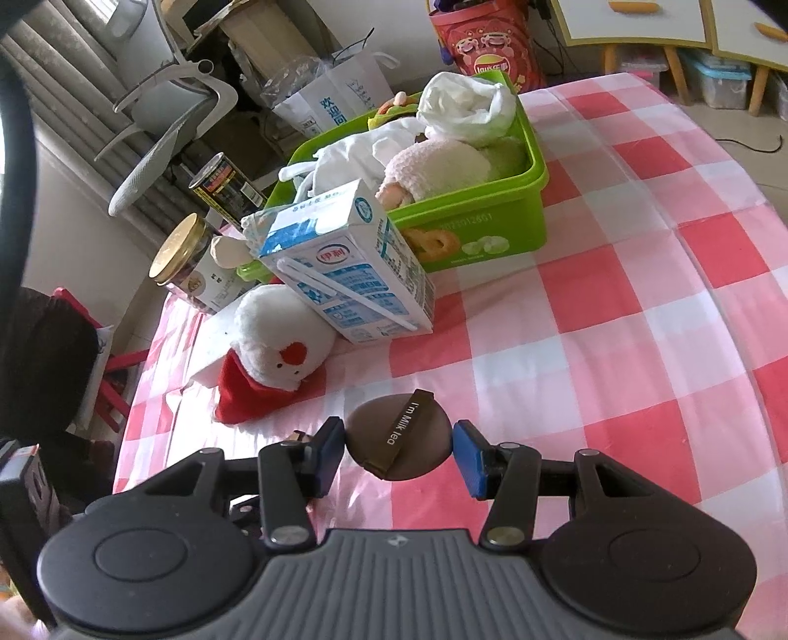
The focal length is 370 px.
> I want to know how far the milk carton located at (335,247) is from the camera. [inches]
7.1 in.
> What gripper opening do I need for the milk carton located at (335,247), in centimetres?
7.0 cm.
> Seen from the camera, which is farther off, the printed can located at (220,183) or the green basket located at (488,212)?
The printed can.
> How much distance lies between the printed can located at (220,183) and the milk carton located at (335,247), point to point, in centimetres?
24.3 cm.
